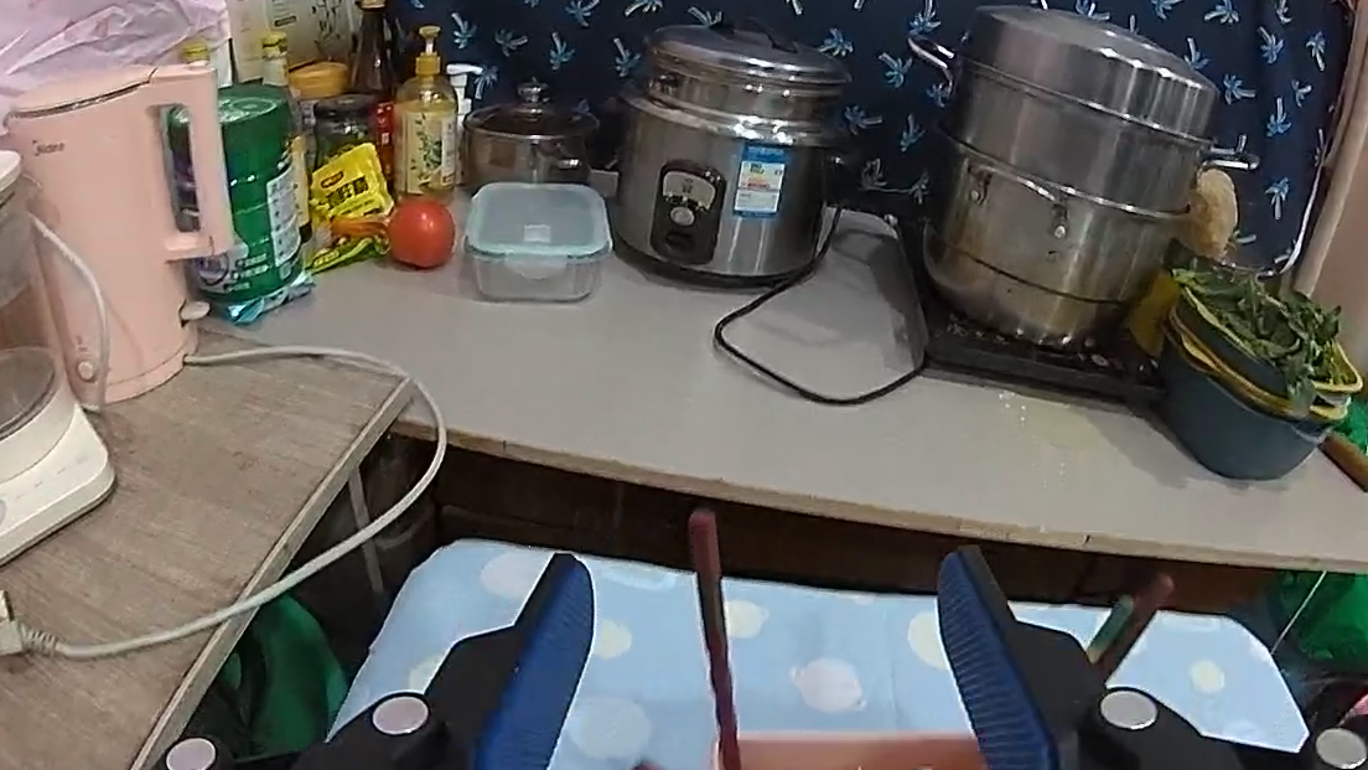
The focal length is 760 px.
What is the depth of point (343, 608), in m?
0.636
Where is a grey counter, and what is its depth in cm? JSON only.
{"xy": [761, 428], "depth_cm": 63.6}
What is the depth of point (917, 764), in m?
0.286
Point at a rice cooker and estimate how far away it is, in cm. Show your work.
Location: (730, 168)
Edge pixels: (621, 145), (831, 170)
Span in the image = √((831 − 621)² + (170 − 145)²) = 211 px
True span ≈ 22.8 cm
Depth = focal length × true span / span in the image = 760 × 22.8 / 211 = 82.1 cm
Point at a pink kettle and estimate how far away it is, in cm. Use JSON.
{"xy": [129, 230], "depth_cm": 41.7}
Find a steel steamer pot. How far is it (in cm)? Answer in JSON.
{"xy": [1071, 180], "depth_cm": 65.9}
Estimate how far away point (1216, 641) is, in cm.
52.4
